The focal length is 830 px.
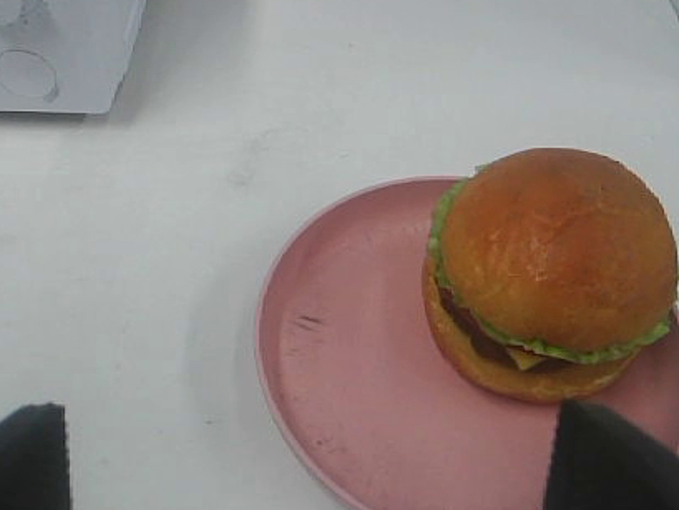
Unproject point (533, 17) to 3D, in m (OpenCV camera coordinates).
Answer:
(0.146, -0.179, 0.634)

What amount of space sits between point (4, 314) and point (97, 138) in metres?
0.141

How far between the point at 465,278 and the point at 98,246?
220 mm

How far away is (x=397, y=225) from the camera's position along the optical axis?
0.478 m

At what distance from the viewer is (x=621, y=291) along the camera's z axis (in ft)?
1.091

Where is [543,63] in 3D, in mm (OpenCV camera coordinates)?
(145, -136, 595)

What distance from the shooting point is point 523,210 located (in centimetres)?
34.0

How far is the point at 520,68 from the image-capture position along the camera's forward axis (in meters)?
0.590

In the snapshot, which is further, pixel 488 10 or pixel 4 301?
pixel 488 10

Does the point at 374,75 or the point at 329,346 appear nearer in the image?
the point at 329,346

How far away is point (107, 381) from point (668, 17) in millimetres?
493

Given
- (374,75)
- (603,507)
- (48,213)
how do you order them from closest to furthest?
(603,507) < (48,213) < (374,75)

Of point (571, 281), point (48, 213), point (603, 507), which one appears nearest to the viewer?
point (603, 507)

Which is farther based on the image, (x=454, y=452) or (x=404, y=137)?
(x=404, y=137)

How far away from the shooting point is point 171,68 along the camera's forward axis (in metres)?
0.574

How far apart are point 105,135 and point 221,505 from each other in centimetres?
26.3

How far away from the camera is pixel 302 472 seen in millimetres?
382

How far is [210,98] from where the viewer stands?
55.5cm

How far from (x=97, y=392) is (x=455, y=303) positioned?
18.0 cm

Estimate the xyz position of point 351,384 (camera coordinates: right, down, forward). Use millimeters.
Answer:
(6, 64, 413)

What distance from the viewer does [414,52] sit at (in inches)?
23.52

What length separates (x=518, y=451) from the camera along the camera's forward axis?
0.394m

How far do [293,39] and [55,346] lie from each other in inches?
11.63
